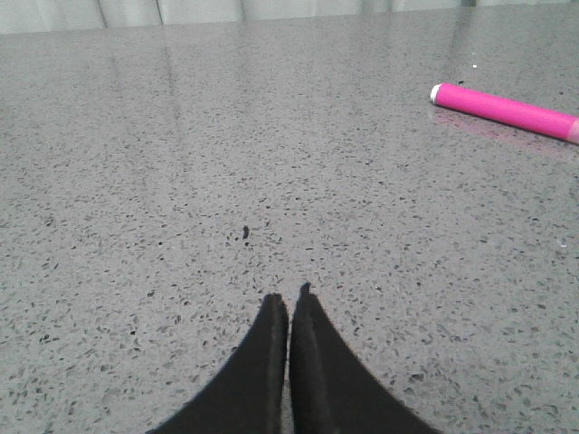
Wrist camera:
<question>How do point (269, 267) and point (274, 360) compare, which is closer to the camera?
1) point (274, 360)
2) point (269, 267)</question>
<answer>1)</answer>
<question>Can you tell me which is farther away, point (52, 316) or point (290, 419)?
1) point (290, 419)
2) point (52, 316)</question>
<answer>2)</answer>
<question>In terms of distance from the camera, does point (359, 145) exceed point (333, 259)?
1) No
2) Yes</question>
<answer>2)</answer>
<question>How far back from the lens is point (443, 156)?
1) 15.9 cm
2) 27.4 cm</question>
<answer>2)</answer>
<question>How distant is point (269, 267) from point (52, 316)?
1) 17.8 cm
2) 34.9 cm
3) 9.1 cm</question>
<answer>3)</answer>
